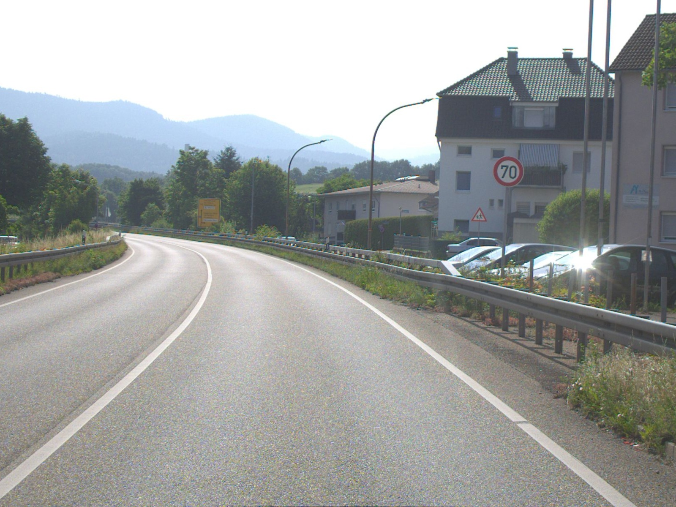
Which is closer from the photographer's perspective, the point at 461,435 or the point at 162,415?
the point at 461,435

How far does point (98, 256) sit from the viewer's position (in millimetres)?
52787

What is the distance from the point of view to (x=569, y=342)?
18.7 meters

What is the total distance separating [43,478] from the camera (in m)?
8.79

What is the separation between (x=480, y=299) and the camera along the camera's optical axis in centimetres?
2628

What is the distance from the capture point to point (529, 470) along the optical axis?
9.22 m

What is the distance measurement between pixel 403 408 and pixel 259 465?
10.7 ft

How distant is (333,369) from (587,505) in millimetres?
7958

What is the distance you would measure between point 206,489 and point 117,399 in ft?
14.9

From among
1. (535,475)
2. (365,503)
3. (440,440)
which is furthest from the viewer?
(440,440)

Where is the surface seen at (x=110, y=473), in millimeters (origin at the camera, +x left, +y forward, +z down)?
(1414, 8983, 1358)

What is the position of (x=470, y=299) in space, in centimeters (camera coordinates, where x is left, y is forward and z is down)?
(-251, 2753, 87)

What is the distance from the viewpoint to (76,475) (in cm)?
895

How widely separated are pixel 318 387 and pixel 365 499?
580 cm

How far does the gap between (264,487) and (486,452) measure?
210 centimetres

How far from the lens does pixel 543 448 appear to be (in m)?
10.3

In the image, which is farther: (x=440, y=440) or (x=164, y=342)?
(x=164, y=342)

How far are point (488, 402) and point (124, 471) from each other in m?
4.61

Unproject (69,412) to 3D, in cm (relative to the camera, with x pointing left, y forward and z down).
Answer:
(222, 1199, 131)

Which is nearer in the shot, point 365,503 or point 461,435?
point 365,503

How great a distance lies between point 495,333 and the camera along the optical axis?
2180cm

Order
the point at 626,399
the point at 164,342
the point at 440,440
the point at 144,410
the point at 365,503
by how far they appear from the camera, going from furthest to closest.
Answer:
the point at 164,342 → the point at 144,410 → the point at 626,399 → the point at 440,440 → the point at 365,503

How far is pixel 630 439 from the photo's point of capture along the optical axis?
10.6m
